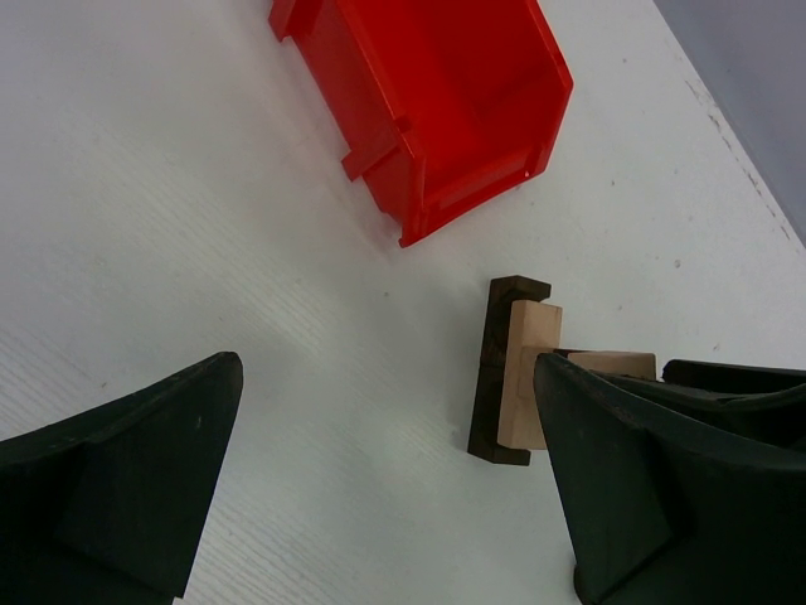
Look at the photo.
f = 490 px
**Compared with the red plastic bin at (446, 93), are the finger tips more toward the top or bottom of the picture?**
bottom

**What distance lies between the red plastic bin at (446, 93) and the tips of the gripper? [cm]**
25.7

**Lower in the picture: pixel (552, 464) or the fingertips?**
pixel (552, 464)

